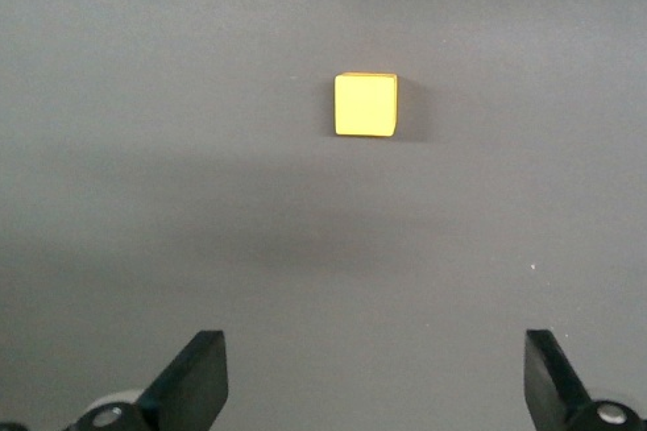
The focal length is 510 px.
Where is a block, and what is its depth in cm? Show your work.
Position in the image: (364, 96)
Endpoints: (366, 73), (366, 135)
Span in pixels = 135 - 73 = 62 px
Actual span ≈ 5.2 cm
Distance = focal length × actual span / span in pixels = 510 × 5.2 / 62 = 42.8 cm
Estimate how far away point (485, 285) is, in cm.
52.0
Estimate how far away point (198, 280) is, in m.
0.532
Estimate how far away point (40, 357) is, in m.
0.562
